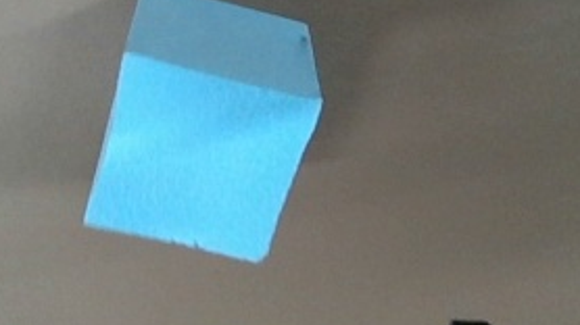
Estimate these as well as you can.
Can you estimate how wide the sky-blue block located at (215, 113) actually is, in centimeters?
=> The real width of the sky-blue block located at (215, 113) is roughly 6 centimeters.
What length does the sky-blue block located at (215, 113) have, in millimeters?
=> The longest visible dimension of the sky-blue block located at (215, 113) is 80 millimeters.
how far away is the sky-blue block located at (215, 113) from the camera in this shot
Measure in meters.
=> The sky-blue block located at (215, 113) has a depth from the camera of 0.23 meters.
